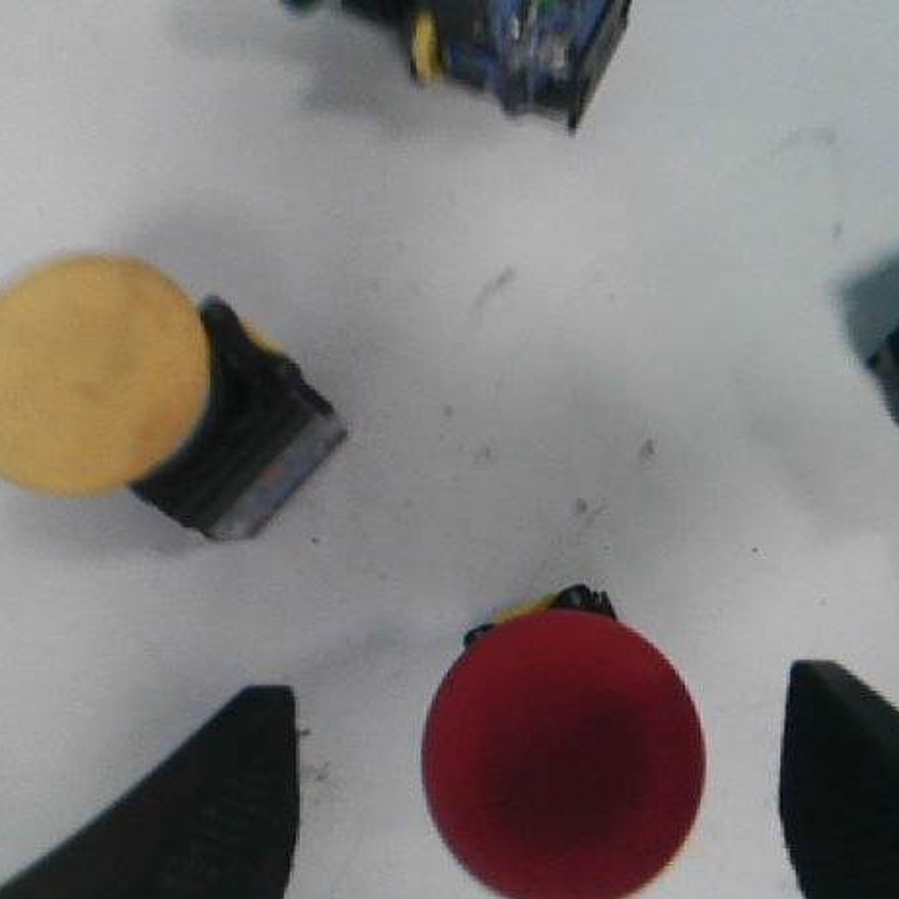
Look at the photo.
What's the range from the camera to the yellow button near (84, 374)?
141 millimeters

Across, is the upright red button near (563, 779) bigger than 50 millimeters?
No

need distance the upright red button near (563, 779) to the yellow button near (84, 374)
90 millimeters

